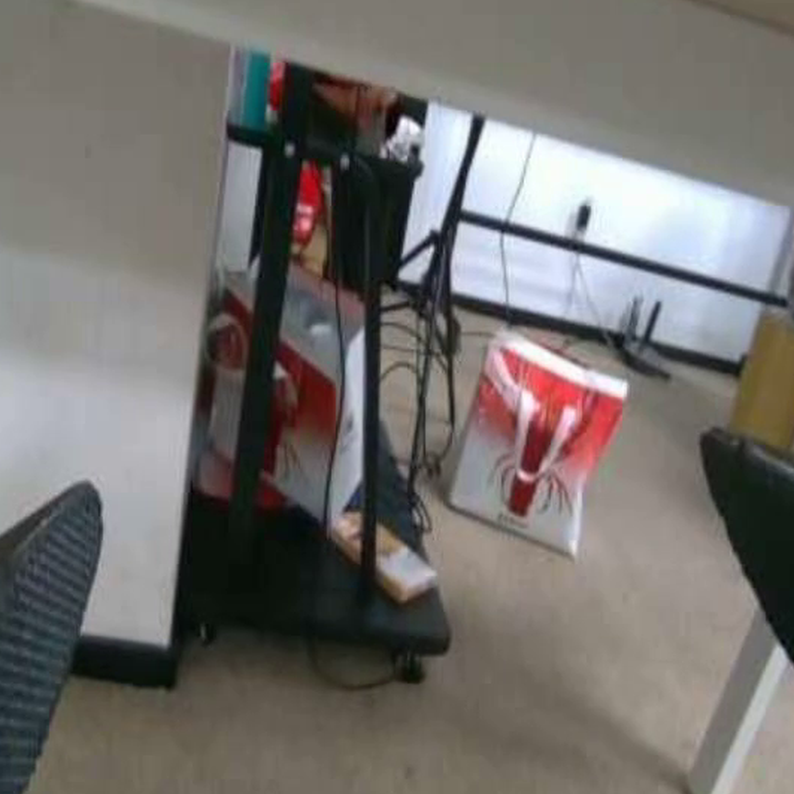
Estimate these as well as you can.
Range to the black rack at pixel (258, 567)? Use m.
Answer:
1.089m from the camera.
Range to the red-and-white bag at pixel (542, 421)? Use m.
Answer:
1.455m from the camera.
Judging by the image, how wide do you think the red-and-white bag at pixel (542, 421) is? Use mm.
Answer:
Somewhere near 266mm.
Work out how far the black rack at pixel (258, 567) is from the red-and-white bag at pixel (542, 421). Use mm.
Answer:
About 666mm.
